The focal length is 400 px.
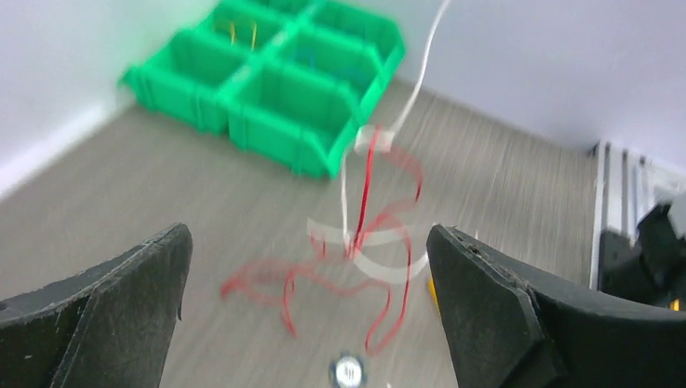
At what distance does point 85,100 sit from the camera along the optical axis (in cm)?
56.2

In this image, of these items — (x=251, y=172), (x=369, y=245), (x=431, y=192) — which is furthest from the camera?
(x=431, y=192)

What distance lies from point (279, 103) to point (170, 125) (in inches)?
6.68

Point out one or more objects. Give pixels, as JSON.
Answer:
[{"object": "red cable", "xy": [367, 198]}]

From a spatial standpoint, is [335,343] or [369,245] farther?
[369,245]

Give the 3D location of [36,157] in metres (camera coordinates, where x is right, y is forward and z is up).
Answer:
(-0.413, 0.517, 0.049)

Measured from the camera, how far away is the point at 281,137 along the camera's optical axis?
0.53 metres

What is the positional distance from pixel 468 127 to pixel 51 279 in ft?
2.11

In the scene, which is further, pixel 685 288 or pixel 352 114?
pixel 352 114

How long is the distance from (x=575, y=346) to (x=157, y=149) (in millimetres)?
583

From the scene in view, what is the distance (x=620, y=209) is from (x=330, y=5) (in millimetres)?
599

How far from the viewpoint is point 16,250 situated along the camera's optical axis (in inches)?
17.18

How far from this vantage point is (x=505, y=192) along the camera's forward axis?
62.6 cm

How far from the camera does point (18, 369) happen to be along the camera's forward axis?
0.198 feet

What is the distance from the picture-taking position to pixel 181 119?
593mm

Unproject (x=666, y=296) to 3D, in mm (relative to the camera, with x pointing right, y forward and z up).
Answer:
(364, 469, -115)

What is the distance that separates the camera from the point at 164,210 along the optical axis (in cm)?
50.2

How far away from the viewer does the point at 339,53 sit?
677mm
